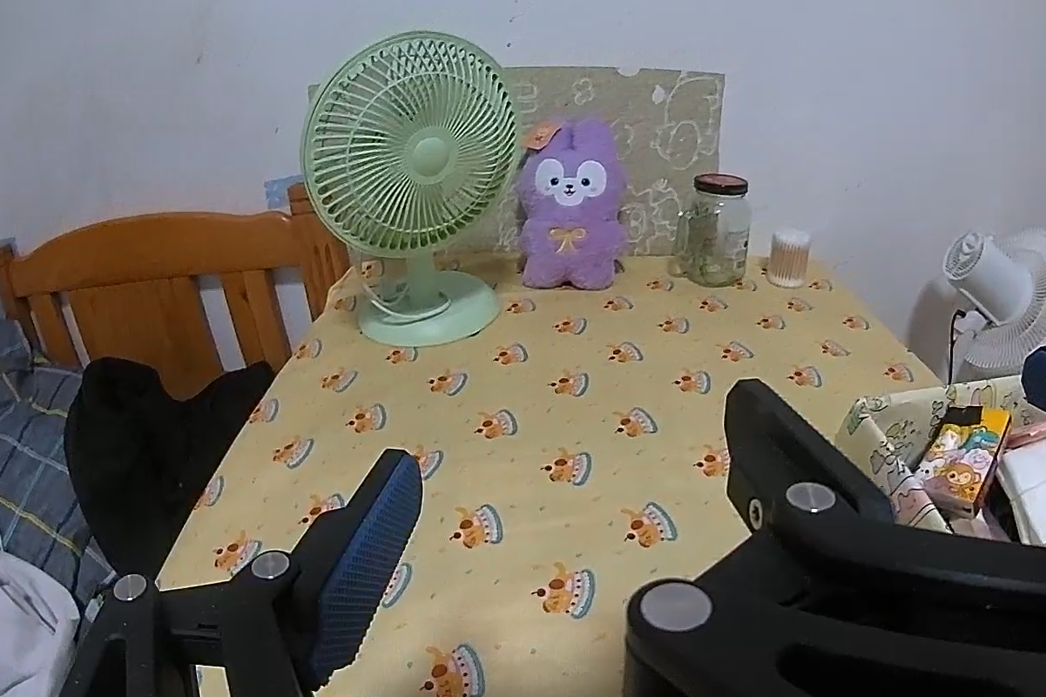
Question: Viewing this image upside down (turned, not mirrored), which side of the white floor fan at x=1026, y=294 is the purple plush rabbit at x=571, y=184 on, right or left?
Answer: Right.

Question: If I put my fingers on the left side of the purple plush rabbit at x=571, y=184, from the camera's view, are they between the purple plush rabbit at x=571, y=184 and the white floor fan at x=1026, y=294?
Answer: No.

